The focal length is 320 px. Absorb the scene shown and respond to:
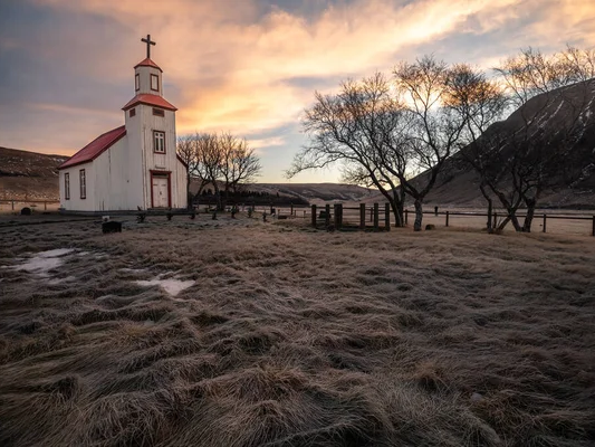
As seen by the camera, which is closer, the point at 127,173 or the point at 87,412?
the point at 87,412

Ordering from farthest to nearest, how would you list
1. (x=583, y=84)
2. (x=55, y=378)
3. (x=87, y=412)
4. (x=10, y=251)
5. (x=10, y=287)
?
1. (x=583, y=84)
2. (x=10, y=251)
3. (x=10, y=287)
4. (x=55, y=378)
5. (x=87, y=412)

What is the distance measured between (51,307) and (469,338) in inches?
238

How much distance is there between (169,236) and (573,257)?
14.0 meters

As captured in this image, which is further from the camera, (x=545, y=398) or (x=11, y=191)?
(x=11, y=191)

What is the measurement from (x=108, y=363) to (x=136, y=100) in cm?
2651

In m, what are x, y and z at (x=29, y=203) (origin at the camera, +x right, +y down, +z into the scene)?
(-39.78, -2.90, 46.48)

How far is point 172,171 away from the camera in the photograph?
26.4m

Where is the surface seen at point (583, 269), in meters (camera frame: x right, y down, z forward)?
(6.60, 1.07, 7.41)

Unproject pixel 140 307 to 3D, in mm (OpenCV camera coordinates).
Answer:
(-2436, 1303, 4863)

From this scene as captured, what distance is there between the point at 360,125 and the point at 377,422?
68.8ft

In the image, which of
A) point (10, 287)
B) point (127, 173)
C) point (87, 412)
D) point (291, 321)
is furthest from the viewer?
point (127, 173)

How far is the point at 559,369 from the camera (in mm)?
3161

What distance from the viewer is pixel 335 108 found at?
21.7 meters

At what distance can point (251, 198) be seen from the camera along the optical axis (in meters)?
46.0

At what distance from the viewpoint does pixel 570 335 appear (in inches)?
155

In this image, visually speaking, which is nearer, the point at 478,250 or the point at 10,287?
the point at 10,287

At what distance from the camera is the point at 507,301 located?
5.34 m

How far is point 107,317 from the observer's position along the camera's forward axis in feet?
15.0

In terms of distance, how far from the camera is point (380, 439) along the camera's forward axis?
2.26 metres

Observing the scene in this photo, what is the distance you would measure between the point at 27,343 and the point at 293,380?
315 centimetres

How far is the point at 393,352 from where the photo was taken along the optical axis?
362cm

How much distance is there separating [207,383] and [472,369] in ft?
8.48
